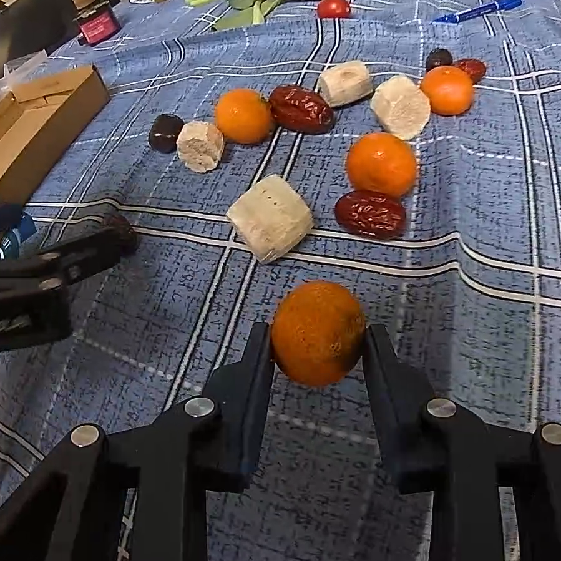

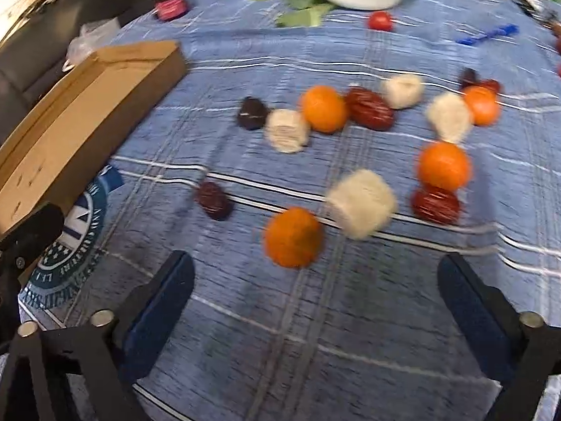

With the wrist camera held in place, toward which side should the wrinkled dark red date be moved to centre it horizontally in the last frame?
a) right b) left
b)
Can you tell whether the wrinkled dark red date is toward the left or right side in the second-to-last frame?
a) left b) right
b)
